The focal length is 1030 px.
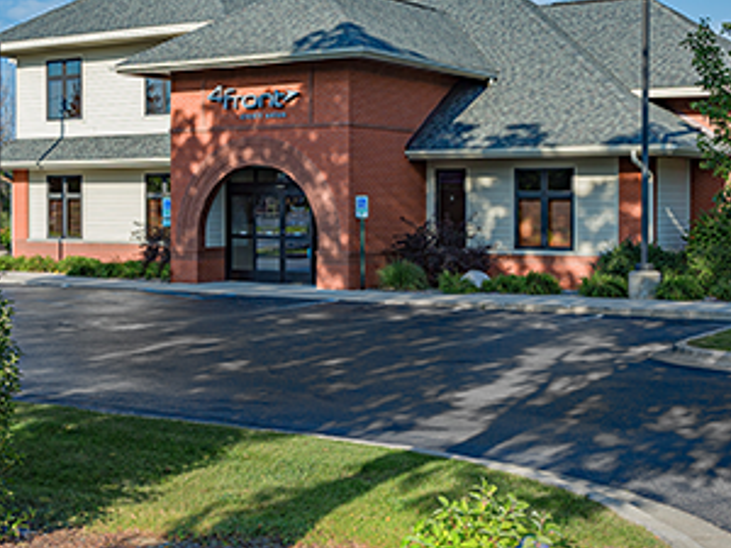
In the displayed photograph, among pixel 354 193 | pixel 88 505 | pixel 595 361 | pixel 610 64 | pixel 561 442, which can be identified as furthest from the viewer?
pixel 610 64

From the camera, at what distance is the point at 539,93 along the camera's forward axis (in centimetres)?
2834

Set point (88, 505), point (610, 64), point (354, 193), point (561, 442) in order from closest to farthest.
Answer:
point (88, 505)
point (561, 442)
point (354, 193)
point (610, 64)

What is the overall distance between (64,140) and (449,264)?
15322 millimetres

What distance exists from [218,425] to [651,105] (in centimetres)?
2114

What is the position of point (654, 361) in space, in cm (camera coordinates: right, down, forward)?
(410, 124, 1489)

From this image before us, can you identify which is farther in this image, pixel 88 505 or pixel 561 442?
pixel 561 442

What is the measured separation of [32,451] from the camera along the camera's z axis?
8703 millimetres

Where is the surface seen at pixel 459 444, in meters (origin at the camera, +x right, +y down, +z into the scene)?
(0.86, 1.57, 9.67)

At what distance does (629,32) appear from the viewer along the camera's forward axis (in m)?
31.9

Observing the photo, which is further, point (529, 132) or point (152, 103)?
point (152, 103)

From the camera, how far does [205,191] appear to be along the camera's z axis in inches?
1118

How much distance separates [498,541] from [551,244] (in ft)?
72.9

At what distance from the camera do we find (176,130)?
1144 inches

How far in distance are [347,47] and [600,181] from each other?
7.18 m

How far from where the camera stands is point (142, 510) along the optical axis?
7.08 m

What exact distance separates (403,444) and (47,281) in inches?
900

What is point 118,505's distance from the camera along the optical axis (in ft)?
23.6

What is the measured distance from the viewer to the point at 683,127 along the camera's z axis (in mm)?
26627

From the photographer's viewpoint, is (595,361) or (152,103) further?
(152,103)

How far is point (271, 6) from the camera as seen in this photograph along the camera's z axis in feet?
96.4

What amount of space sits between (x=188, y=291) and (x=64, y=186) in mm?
9970

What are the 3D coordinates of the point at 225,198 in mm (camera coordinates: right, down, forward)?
(-4134, -2234, 30256)
